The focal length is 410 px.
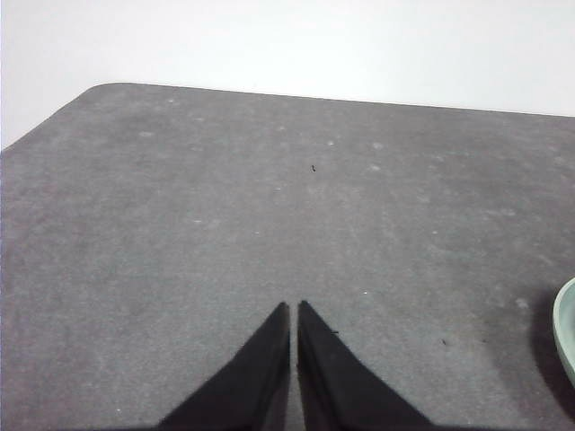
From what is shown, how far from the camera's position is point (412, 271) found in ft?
1.083

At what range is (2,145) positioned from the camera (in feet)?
2.332

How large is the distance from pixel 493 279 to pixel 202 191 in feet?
0.902

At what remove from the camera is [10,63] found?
0.649m

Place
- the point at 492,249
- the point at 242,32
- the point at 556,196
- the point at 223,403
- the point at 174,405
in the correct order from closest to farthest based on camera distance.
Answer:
the point at 223,403, the point at 174,405, the point at 492,249, the point at 556,196, the point at 242,32

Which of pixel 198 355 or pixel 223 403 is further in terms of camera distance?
pixel 198 355

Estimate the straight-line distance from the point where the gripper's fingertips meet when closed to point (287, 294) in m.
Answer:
0.175

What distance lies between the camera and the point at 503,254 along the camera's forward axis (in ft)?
1.188

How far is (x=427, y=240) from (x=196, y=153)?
277 mm

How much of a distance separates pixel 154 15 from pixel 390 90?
398 mm

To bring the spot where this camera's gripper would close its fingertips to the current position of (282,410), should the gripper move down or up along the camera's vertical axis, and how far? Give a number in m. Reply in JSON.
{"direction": "down", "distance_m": 0.021}

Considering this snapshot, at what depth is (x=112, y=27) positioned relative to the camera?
2.071 ft

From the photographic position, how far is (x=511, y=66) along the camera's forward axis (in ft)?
2.274

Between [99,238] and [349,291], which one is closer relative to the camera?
[349,291]

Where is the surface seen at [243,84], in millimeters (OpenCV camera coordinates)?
(-86, -221, 689)

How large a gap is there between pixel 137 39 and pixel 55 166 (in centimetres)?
31.3

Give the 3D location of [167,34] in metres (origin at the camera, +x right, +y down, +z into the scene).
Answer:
(-0.198, -0.284, 0.641)

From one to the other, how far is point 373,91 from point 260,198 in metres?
0.397

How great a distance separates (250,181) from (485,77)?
1.646 feet

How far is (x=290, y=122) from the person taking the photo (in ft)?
1.960

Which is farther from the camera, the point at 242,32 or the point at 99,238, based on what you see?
the point at 242,32

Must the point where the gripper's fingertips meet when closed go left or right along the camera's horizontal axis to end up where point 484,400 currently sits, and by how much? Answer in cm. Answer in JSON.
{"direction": "right", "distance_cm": 10.9}

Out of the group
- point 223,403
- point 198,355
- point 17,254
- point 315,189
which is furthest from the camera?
point 315,189

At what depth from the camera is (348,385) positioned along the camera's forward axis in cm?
7.7

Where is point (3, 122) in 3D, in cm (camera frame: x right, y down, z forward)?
(-49.8, -16.0, 69.9)

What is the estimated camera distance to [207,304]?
0.280 meters

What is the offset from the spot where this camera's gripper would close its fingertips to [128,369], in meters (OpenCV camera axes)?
(-0.096, 0.058, 0.110)
